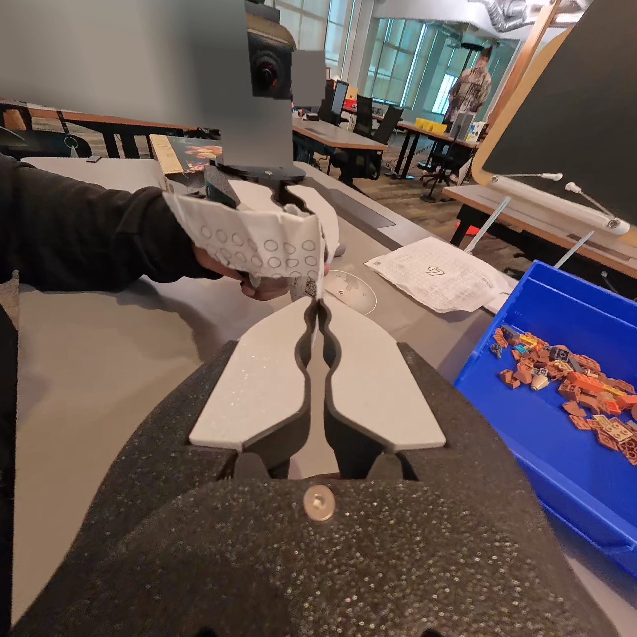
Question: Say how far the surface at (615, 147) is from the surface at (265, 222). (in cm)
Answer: 56.3 centimetres

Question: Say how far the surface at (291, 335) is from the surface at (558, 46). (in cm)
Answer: 67.5 centimetres

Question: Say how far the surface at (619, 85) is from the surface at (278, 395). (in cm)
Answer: 63.8 centimetres

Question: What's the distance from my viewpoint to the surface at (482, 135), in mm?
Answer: 3964 millimetres

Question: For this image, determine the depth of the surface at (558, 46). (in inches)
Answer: 16.8 inches

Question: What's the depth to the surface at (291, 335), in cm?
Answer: 9.8 centimetres

